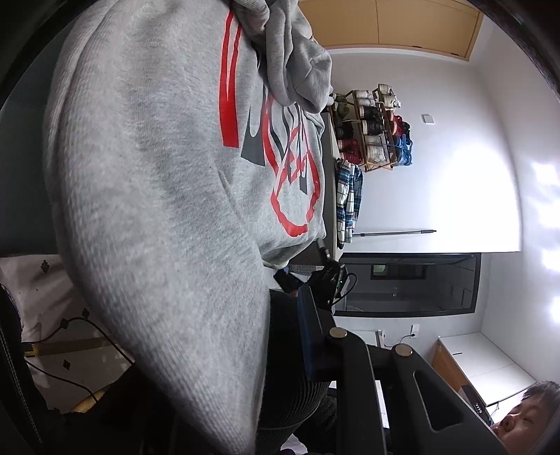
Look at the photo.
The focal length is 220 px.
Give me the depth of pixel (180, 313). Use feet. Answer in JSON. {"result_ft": 0.2}
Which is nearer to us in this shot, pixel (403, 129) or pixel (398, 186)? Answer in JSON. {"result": "pixel (403, 129)"}
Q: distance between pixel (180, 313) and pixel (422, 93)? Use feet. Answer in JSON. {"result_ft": 7.3}
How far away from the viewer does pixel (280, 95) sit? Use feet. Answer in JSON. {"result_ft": 0.6}
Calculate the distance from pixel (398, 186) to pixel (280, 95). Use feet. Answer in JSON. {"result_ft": 5.2}
